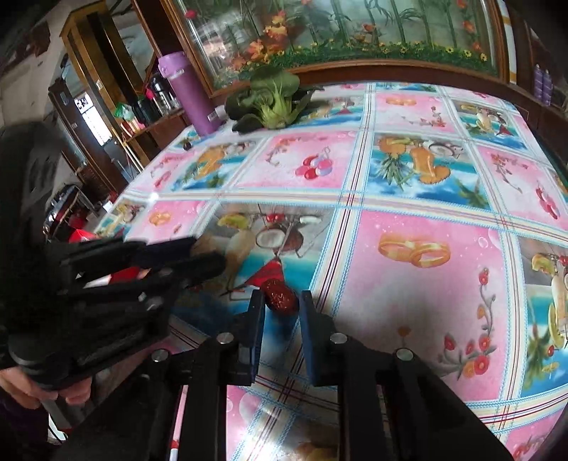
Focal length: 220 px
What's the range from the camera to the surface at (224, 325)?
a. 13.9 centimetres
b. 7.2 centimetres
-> a
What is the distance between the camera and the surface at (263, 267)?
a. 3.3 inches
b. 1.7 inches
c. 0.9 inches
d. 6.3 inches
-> d
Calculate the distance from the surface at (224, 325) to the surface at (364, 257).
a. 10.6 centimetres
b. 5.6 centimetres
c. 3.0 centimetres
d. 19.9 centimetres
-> a
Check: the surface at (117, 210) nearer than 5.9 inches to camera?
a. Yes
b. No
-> b
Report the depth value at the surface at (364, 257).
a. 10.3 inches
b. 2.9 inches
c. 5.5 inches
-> c
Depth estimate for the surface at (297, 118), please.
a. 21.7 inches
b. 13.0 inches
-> b
